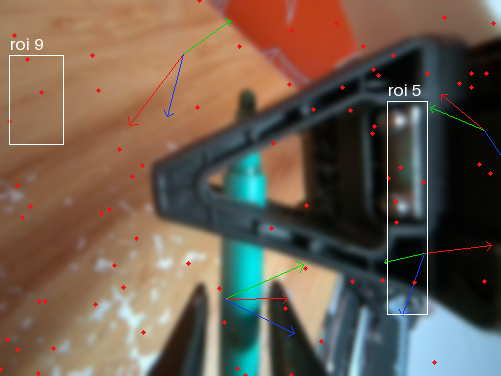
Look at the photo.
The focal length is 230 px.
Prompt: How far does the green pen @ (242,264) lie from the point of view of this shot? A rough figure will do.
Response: Around 3 inches

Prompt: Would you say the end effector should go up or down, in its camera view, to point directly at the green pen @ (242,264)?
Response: Up

